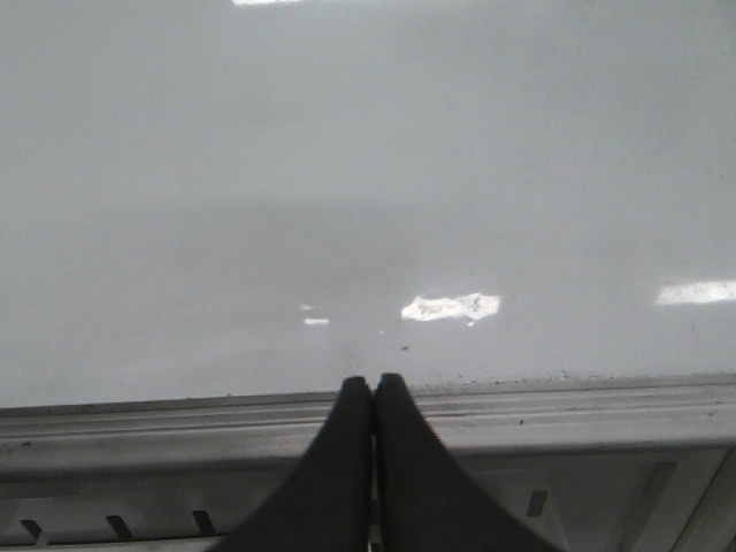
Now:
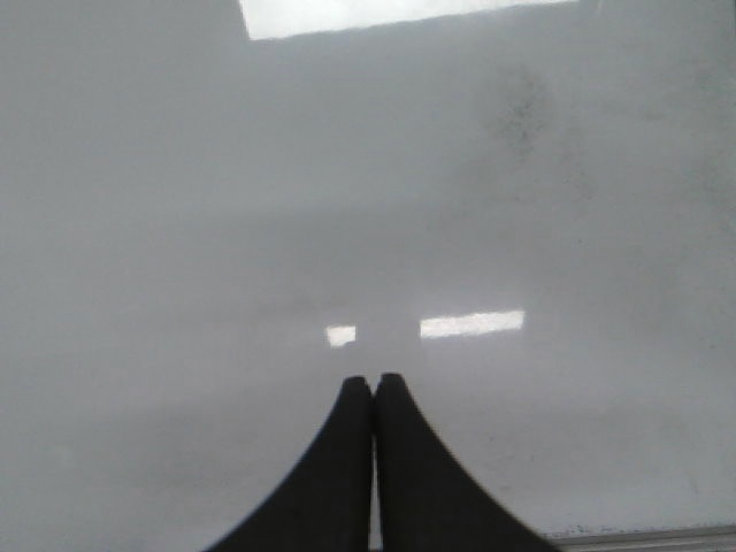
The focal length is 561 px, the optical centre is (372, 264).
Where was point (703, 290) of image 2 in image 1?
[713, 118]
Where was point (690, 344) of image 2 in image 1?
[696, 177]
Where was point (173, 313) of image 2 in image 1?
[106, 122]
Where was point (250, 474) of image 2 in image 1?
[192, 309]
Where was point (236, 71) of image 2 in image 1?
out of view
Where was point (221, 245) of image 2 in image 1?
[165, 45]
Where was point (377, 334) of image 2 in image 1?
[345, 156]
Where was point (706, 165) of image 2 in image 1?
out of view
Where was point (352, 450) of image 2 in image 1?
on the gripper
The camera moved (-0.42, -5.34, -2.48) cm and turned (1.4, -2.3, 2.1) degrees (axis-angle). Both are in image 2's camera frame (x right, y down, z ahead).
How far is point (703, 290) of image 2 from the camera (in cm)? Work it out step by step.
Match in image 1: (713, 118)
Lens distortion: small
Corrected for the turn = (713, 118) rotated by (-1.4, 2.3, -2.1) degrees = (737, 116)
Parallax in y = 116 − 290 = -174 px
Pixels from centre = 116 − 264 = -148 px
Depth = (focal length × move down − pixels from centre × move ahead) ÷ parallax = (561 × (-5.34) − (-148) × (-2.48)) ÷ (-174) = (-2995.74 − 367.04) ÷ (-174) = -3362.78 ÷ (-174) = 19.3 cm
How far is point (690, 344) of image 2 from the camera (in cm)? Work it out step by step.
Match in image 1: (696, 177)
Lens distortion: small
Corrected for the turn = (696, 177) rotated by (-1.4, 2.3, -2.1) degrees = (722, 177)
Parallax in y = 177 − 344 = -167 px
Pixels from centre = 177 − 264 = -87 px
Depth = (focal length × move down − pixels from centre × move ahead) ÷ parallax = (561 × (-5.34) − (-87) × (-2.48)) ÷ (-167) = (-2995.74 − 215.76) ÷ (-167) = -3211.5 ÷ (-167) = 19.2 cm
